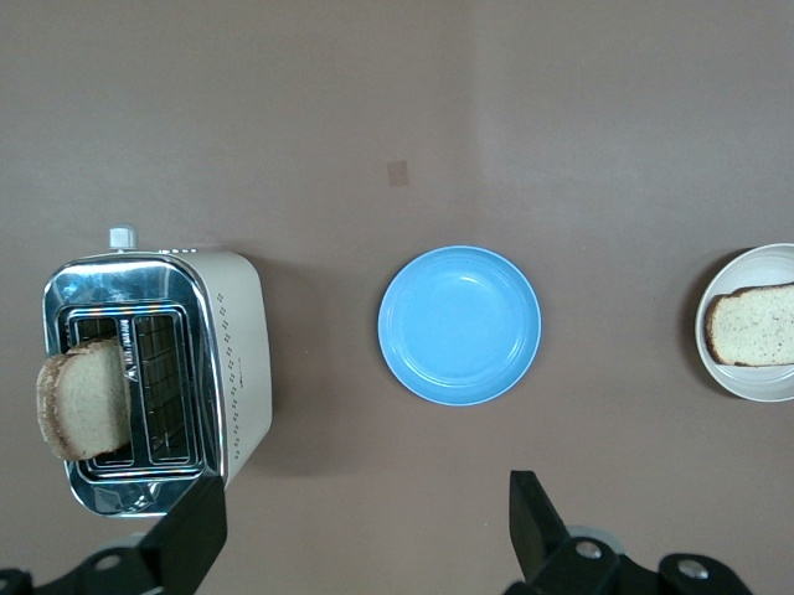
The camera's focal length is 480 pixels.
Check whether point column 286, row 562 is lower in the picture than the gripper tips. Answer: yep
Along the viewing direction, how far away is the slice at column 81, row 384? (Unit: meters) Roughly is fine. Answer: 0.41
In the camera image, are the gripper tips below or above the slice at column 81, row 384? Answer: below
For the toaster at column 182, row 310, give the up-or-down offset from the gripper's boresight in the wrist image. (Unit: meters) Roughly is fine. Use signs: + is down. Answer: -0.03
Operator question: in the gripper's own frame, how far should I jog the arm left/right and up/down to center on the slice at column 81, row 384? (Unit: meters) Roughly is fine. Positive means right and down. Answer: [-0.26, 0.03]
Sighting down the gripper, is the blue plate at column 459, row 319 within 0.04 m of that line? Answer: nope
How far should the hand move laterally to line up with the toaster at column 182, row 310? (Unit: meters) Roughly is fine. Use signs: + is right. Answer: -0.18
